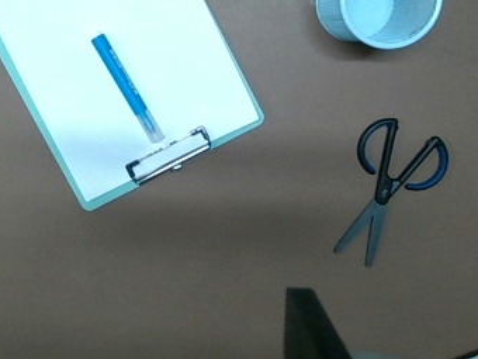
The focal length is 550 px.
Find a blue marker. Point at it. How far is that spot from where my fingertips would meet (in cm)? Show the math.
Where the fingertips would meet: at (130, 302), depth ≈ 16.4 cm
Blue marker: at (99, 41), depth ≈ 56.9 cm
Ahead = object depth - fingertip depth = 56.9 - 16.4 = 40.5 cm
Right of the fingertips ≈ -6.0 cm
Down from the fingertips ≈ -12.5 cm
Total distance = sqrt(ahead^2 + right^2 + down^2) = sqrt(40.5^2 + (-6.0)^2 + (-12.5)^2) = 42.8 cm
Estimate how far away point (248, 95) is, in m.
0.58
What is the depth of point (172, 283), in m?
0.60
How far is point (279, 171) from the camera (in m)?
0.59
